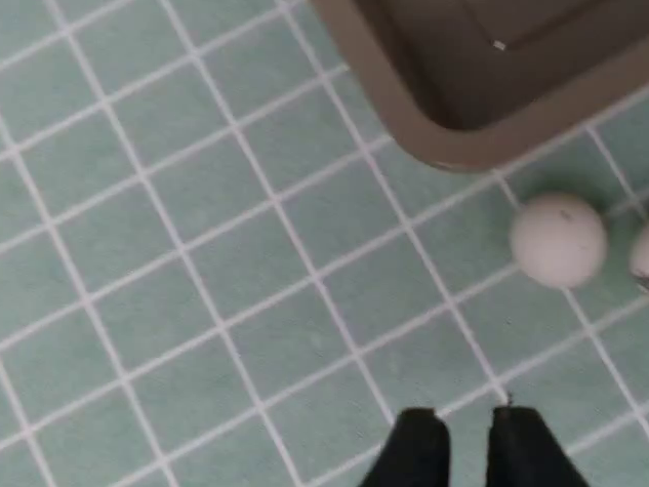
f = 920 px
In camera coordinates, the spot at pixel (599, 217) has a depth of 389 millimeters.
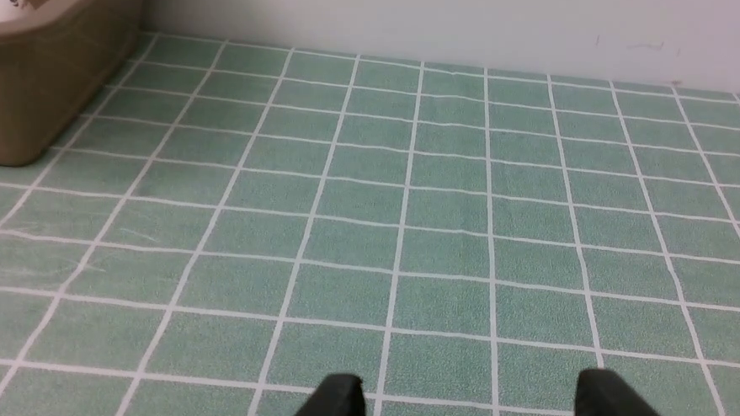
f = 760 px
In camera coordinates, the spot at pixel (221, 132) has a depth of 480 millimeters.
